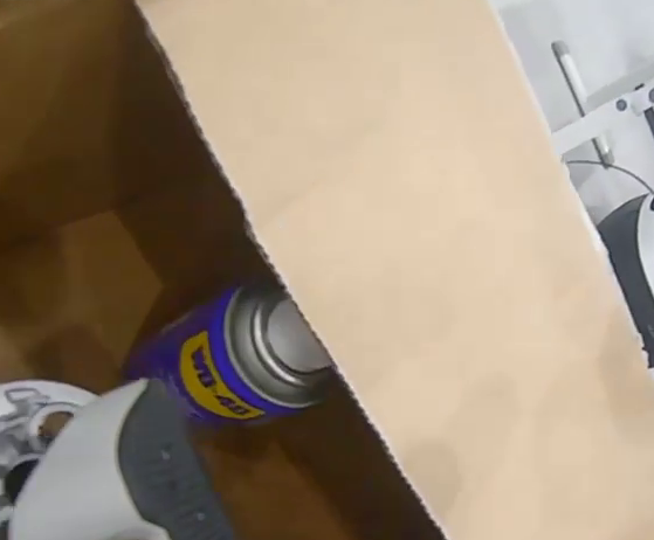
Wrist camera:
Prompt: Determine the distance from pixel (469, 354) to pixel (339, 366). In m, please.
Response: roughly 0.044 meters

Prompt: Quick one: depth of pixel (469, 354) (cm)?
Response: About 15.9 centimeters from the camera.

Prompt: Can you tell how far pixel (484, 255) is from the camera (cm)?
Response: I'd estimate 17.1 centimeters.

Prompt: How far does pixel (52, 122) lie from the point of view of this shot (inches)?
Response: The depth is 6.5 inches.

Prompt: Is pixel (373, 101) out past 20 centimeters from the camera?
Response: nope

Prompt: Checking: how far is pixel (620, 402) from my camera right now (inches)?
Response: 7.4 inches, roughly.

